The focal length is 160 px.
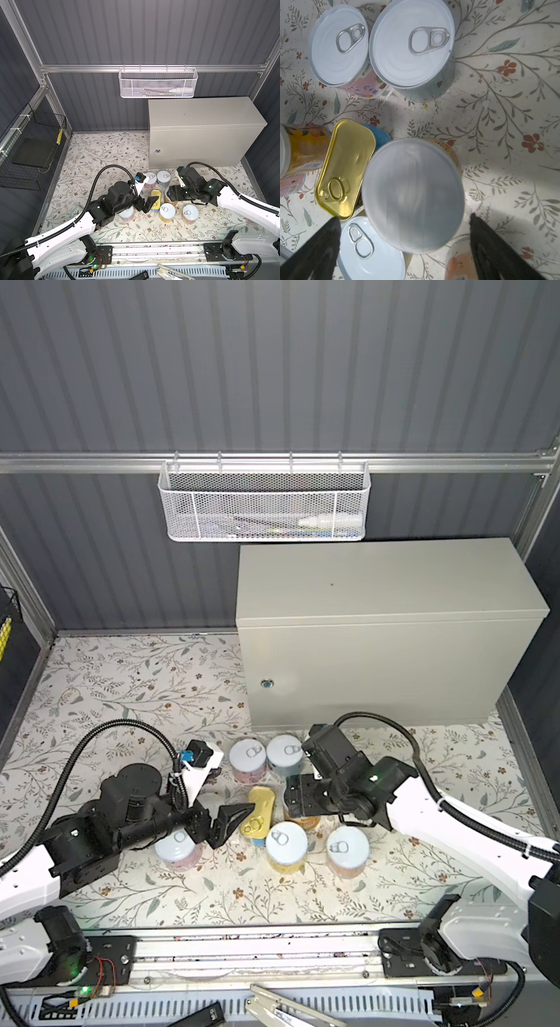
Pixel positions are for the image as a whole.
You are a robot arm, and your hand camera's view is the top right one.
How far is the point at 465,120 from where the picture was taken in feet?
0.595

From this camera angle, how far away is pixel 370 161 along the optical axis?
4.53 inches

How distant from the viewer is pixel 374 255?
0.480ft

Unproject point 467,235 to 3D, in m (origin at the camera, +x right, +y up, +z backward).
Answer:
(0.052, -0.101, -0.185)

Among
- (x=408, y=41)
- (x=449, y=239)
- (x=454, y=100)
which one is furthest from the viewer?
(x=454, y=100)

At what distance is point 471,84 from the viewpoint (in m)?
0.178

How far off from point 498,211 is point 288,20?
1.318 feet

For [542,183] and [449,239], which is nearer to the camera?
[449,239]

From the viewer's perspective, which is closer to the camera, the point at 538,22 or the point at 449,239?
the point at 449,239

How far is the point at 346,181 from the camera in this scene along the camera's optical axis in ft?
0.540

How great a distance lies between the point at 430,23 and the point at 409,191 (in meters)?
0.124

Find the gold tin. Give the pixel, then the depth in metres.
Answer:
(346, 167), 0.164 metres

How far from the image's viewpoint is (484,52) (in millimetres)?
174

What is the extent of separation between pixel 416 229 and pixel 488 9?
211mm

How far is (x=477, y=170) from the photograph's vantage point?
0.590 ft

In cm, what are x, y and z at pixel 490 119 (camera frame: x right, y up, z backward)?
(7.5, 2.1, -17.5)

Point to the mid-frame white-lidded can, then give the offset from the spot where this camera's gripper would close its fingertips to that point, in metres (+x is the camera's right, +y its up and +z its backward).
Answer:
(413, 193), offset (0.005, 0.015, -0.011)

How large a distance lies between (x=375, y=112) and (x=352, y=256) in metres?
0.153

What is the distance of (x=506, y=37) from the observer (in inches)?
6.66
